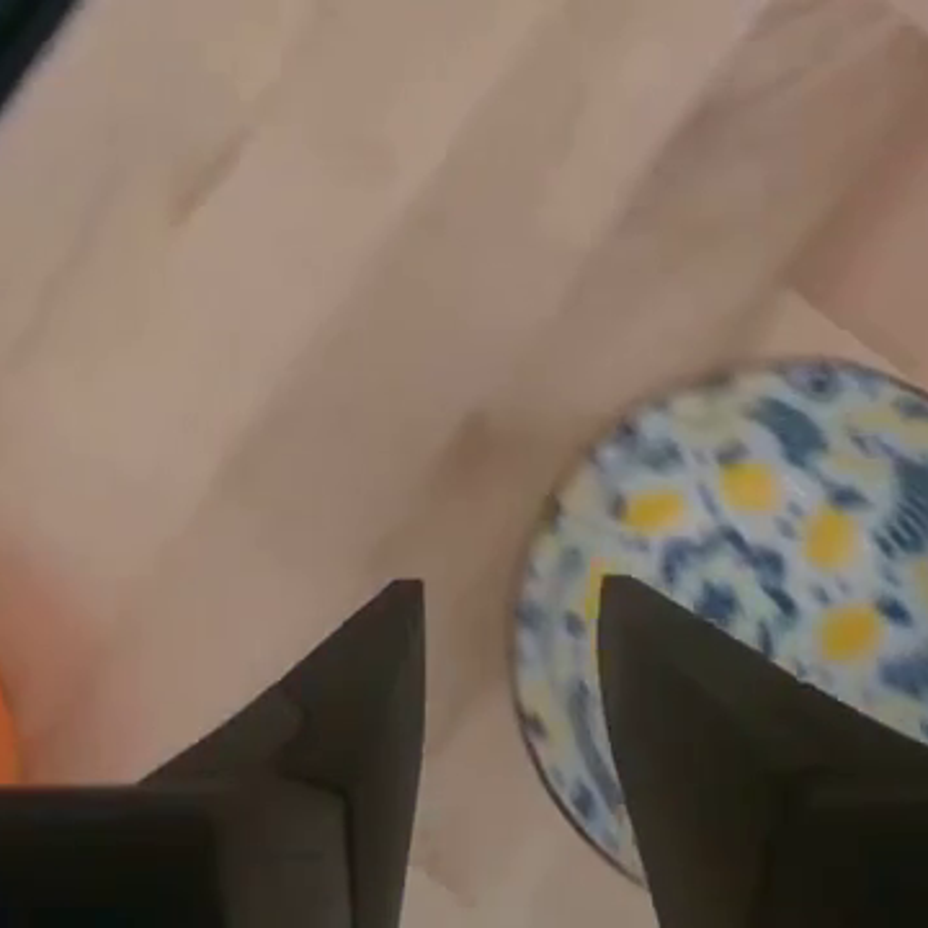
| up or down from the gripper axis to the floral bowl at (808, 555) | down |
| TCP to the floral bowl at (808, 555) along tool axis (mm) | 101 |
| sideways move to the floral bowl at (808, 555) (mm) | 86 right |
